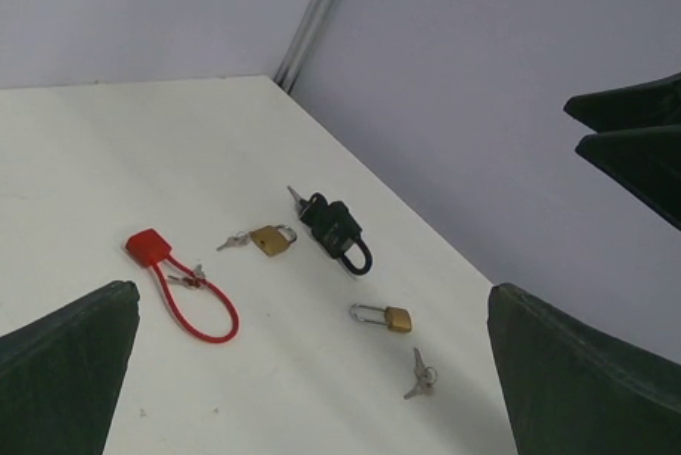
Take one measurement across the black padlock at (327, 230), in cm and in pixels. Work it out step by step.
Physical span: about 5.8 cm
Edge pixels: (314, 241), (350, 213)
Apparent span = sqrt((350 - 314)^2 + (241 - 213)^2) = 46 px
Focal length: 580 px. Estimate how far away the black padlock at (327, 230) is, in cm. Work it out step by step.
Depth = focal length * physical span / apparent span = 580 * 5.8 / 46 = 73.1 cm
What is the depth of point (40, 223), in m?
0.549
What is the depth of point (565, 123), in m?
0.778
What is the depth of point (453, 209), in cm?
90.5
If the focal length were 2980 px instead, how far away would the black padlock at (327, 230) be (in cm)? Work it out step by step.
Depth = focal length * physical span / apparent span = 2980 * 5.8 / 46 = 375.7 cm
